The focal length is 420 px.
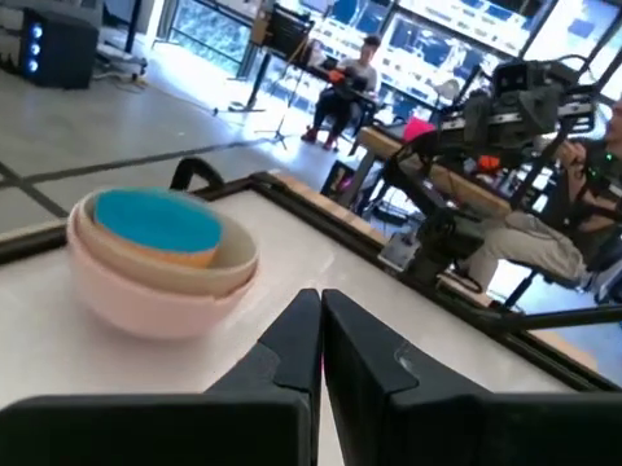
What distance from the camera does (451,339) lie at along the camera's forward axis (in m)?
0.664

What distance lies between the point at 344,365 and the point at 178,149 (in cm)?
327.1

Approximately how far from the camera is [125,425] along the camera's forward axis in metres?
0.035

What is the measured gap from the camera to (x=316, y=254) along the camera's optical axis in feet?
2.404

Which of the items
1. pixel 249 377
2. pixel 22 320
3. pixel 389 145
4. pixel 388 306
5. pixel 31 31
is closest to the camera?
pixel 249 377

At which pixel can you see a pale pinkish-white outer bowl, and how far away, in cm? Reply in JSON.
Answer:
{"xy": [143, 291], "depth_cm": 31.7}

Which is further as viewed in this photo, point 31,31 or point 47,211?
point 31,31

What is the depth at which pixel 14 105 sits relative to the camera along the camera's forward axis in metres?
2.634

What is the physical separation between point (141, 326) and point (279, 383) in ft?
1.057

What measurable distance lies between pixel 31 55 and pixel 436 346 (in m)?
3.623

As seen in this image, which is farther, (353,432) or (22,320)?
(22,320)

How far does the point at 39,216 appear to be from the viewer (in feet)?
5.850

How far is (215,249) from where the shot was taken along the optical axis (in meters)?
0.422

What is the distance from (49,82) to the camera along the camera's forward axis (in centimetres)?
311.0

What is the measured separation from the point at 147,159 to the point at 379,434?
2946 mm

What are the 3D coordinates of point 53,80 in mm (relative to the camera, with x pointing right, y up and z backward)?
(-2017, 1196, -3136)

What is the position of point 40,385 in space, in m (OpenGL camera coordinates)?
(-0.216, -0.122, -0.317)

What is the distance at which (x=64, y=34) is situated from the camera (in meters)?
3.035
